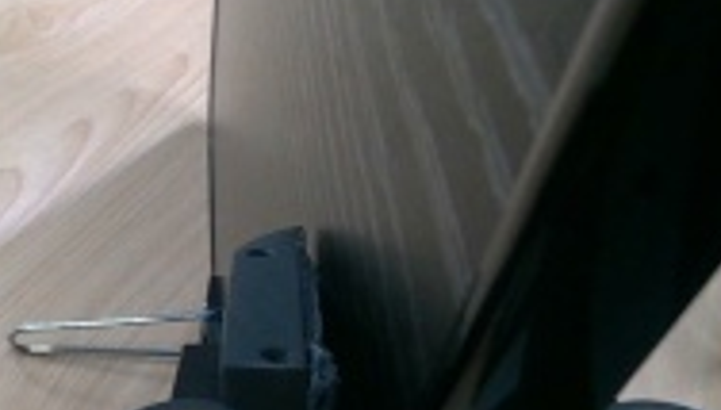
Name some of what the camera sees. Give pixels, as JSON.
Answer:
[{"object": "thin metal wire", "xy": [86, 323]}]

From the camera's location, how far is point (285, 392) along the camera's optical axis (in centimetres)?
8.5

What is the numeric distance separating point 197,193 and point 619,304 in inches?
12.70

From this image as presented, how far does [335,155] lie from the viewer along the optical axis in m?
0.122

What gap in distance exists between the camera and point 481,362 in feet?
0.218

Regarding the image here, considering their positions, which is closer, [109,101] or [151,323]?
[151,323]

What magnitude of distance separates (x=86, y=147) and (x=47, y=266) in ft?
0.233

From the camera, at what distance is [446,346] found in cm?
6.8

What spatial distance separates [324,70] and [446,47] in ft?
0.229

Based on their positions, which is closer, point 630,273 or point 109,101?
point 630,273

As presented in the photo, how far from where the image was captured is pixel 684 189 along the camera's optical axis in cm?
5.7

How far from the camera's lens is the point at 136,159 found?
36.8 centimetres

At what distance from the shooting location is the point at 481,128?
0.215 ft

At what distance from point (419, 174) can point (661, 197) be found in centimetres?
2.6

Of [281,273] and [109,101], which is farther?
[109,101]

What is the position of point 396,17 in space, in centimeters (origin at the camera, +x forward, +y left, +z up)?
(9.0, -0.3, 1.9)

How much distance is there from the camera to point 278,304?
96 millimetres

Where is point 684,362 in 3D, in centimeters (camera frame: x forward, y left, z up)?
(47.4, -17.9, -8.9)
